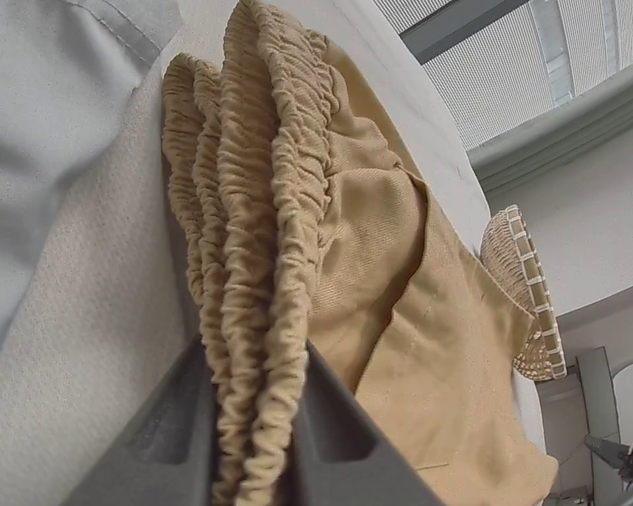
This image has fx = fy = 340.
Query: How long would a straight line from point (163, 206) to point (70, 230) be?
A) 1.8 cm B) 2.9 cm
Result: B
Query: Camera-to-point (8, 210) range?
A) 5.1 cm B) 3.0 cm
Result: A
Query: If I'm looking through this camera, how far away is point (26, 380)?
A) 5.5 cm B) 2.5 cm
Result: A
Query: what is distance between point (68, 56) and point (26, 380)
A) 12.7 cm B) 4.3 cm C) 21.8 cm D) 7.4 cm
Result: D
